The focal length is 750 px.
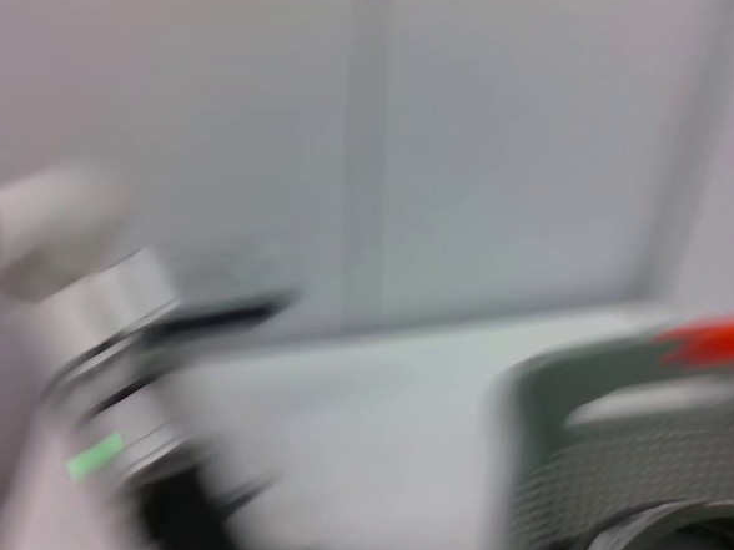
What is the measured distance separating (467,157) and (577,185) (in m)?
0.115

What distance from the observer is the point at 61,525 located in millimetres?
594

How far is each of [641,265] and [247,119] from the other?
0.431m

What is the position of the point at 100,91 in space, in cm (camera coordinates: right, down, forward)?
(-21.8, -15.1, 62.9)

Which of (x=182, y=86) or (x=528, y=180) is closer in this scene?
(x=182, y=86)

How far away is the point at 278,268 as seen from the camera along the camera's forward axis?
749 millimetres

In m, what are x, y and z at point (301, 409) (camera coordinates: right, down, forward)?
(-0.059, 0.121, 0.677)

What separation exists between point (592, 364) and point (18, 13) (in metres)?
0.493

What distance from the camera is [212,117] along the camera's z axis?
651mm

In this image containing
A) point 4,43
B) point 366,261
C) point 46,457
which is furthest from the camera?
point 366,261

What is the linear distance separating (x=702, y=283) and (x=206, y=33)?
54.6cm

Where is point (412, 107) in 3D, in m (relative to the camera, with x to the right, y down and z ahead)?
(0.040, -0.147, 0.663)

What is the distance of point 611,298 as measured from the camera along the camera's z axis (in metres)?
0.801

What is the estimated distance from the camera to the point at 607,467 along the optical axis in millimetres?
479

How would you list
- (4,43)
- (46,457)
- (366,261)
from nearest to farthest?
(4,43)
(46,457)
(366,261)

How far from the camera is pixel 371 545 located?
0.566m

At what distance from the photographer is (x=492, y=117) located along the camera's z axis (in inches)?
26.62

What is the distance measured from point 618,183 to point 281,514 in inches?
17.20

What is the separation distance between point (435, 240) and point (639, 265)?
22.4 cm

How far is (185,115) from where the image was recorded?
2.125ft

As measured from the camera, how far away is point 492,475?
611mm

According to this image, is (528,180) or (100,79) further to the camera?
(528,180)

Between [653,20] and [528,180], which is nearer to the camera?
[653,20]
